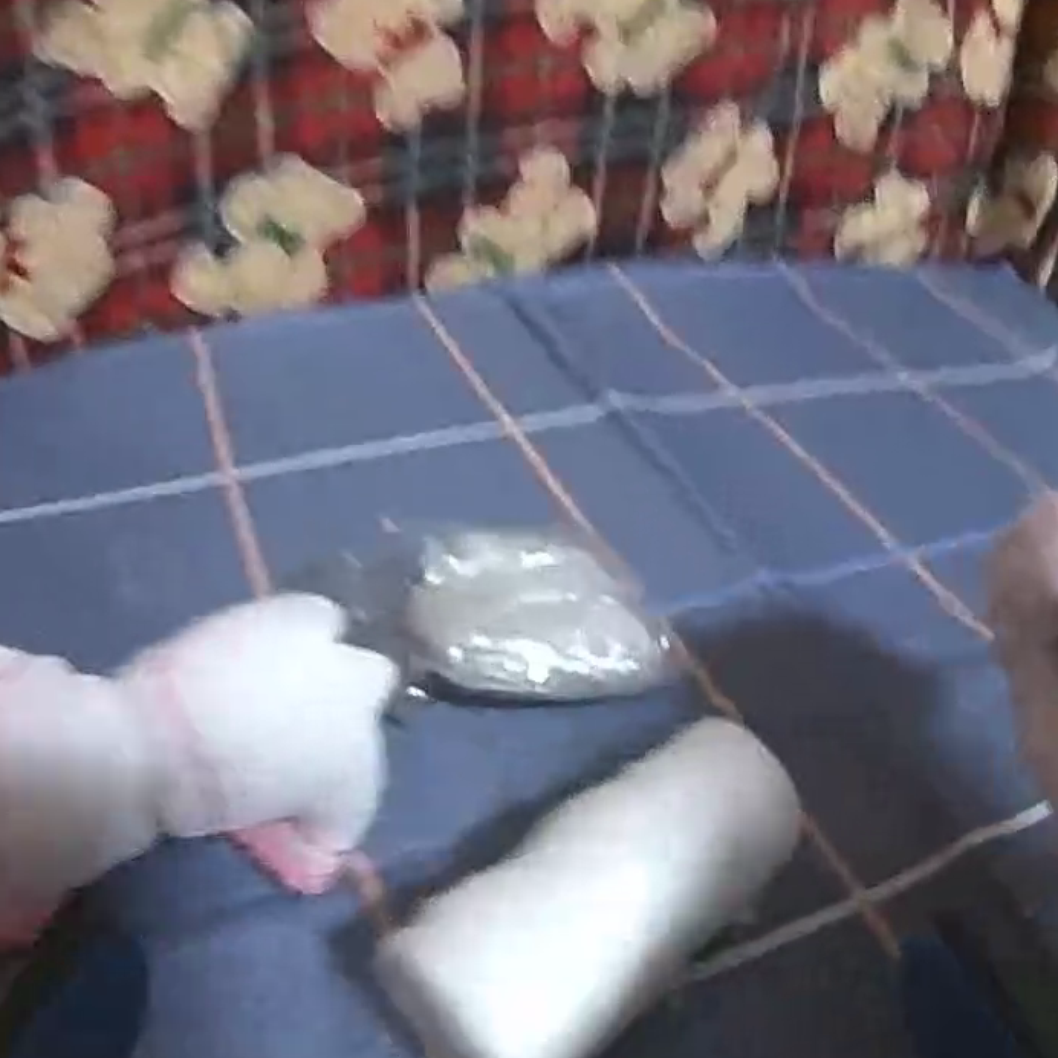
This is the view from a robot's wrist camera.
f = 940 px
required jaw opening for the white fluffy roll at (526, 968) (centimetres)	3.3
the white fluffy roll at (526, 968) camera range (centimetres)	13.3
